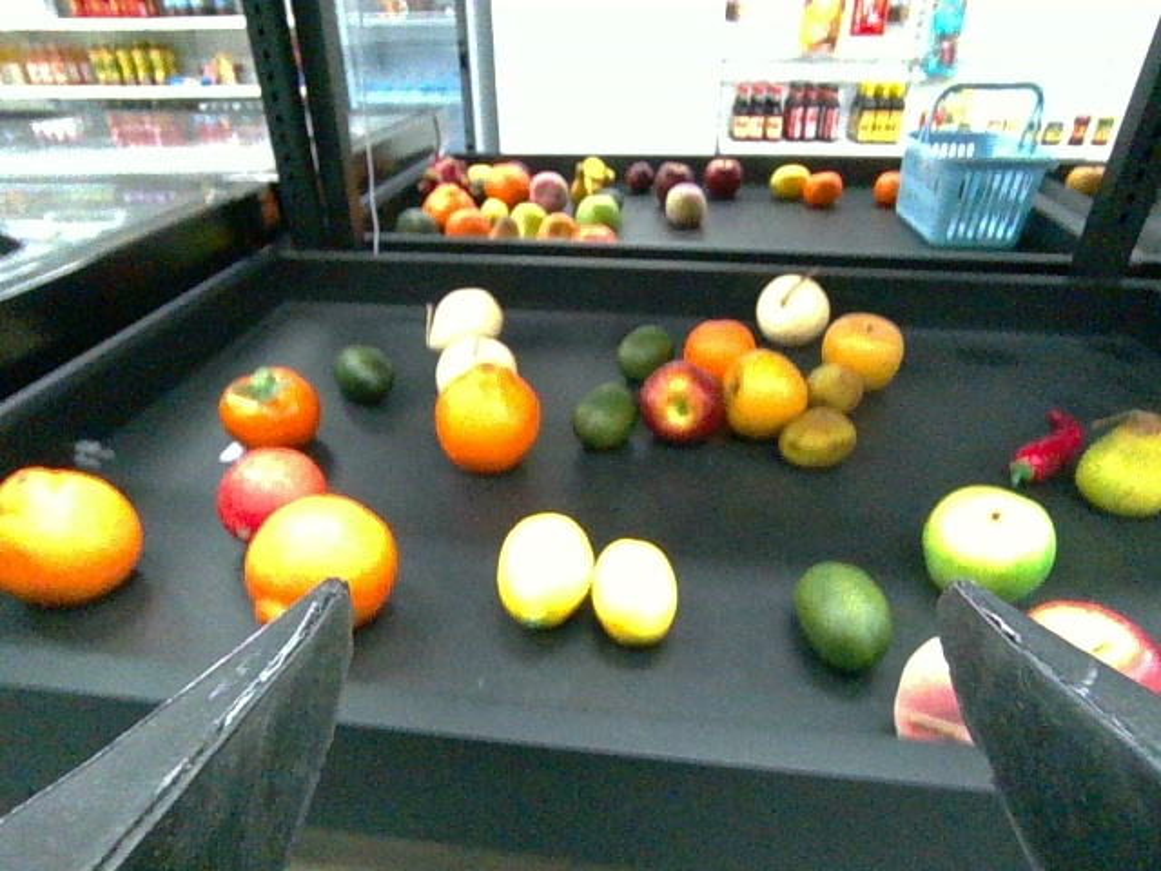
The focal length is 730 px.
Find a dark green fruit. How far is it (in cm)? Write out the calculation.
Location: (844, 614)
Endpoints: (818, 565), (869, 668)
Apparent size = √((869 - 818)² + (668 - 565)²) = 115 px
Actual size ≈ 7.5 cm
Distance = focal length · actual size / apparent size = 730 · 7.5 / 115 = 47.6 cm
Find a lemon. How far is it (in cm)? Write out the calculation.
Location: (635, 588)
Endpoints: (634, 539), (634, 646)
Apparent size = 646 - 539 = 107 px
Actual size ≈ 7.5 cm
Distance = focal length · actual size / apparent size = 730 · 7.5 / 107 = 51.2 cm
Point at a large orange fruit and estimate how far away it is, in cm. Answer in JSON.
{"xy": [320, 552], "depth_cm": 45.9}
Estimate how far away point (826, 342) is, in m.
0.845
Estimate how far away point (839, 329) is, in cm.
84.0
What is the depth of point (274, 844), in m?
0.080
